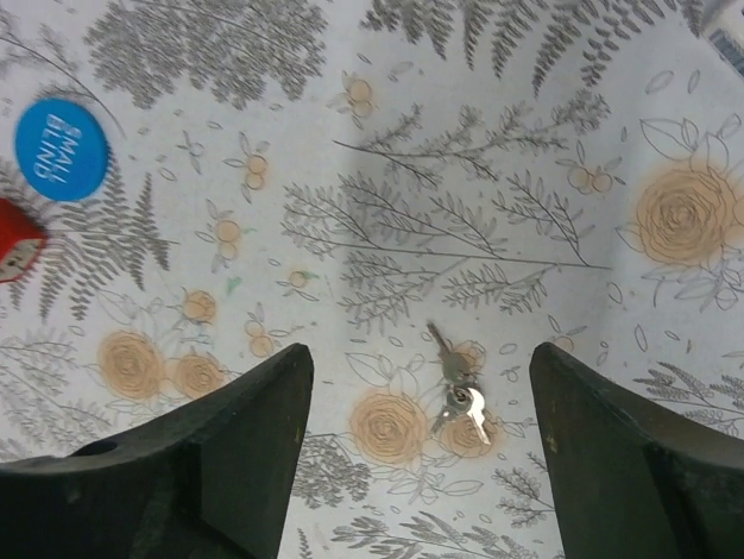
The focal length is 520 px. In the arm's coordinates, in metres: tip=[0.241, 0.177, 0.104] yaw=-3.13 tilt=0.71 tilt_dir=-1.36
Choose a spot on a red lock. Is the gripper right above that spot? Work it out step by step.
Red lock: at (0, 238)
Where the gripper would land: (458, 292)
Offset right in the picture ≈ -0.228 m
Offset up in the picture ≈ 0.027 m
Picture right, in the arm's axes = (cos(yaw), sin(yaw)) = (cos(-3.13), sin(-3.13)) = (-1.000, -0.012)
Picture up, in the arm's axes = (-sin(yaw), cos(yaw)) = (0.012, -1.000)
Move = offset right × picture right + offset up × picture up = -0.228 × (-1.000, -0.012) + 0.027 × (0.012, -1.000) = (0.228, -0.024) m
Goal = tip + move = (0.241, 0.177) + (0.228, -0.024) = (0.469, 0.153) m
Length of the move = √(0.228² + (-0.024)²) = 0.229 m
Lined up (within 0.02 m)? 0.229 ≥ 0.02, so no
